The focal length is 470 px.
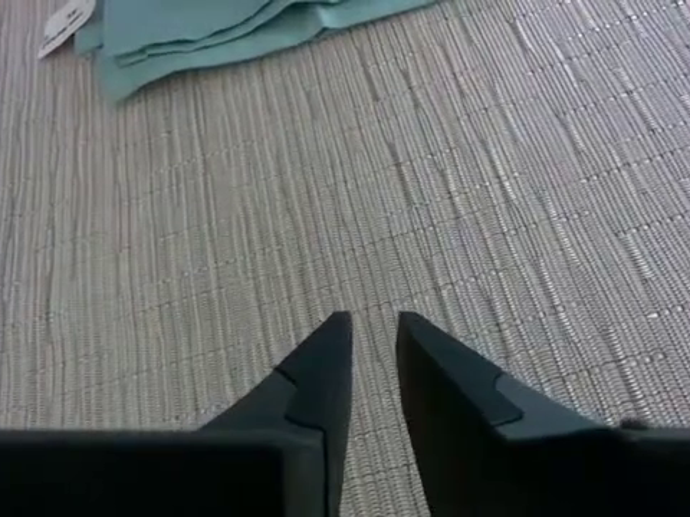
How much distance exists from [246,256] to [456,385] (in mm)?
149

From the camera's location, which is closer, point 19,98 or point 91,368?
point 91,368

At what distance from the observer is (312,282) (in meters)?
0.194

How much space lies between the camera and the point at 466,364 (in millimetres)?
78

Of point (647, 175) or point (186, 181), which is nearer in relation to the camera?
point (647, 175)

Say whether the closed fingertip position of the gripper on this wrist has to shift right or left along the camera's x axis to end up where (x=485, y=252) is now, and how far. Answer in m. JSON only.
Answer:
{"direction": "right", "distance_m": 0.046}

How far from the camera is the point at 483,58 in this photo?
221 millimetres

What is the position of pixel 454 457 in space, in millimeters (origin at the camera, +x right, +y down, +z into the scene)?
(16, 30, 69)

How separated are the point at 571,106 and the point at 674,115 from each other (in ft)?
0.133

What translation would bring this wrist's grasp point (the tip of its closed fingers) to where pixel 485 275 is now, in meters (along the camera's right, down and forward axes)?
(0.045, -0.012, 0.073)

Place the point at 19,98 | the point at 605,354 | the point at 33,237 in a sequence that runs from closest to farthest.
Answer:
the point at 605,354 < the point at 33,237 < the point at 19,98

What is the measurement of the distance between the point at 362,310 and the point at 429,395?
10.6cm

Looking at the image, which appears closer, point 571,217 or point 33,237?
point 571,217

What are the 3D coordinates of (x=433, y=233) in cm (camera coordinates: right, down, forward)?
(3.6, -1.0, 19.3)

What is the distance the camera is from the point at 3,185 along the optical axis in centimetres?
24.7

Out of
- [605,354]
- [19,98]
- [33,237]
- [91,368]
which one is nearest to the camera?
[605,354]

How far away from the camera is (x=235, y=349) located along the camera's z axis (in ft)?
0.621

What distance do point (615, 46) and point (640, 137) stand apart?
5.0cm

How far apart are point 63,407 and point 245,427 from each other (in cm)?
17.8

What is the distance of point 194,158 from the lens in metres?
0.230

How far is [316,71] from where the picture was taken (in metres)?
0.236

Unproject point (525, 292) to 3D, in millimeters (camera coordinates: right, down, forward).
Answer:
(69, 13, 177)

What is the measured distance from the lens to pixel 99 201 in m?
0.231

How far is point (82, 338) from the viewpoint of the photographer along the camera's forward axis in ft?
0.669

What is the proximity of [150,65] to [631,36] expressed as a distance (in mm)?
241

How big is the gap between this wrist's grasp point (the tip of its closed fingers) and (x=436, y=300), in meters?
0.077

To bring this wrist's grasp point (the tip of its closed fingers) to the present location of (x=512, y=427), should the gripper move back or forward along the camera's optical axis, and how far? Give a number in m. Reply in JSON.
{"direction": "back", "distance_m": 0.052}
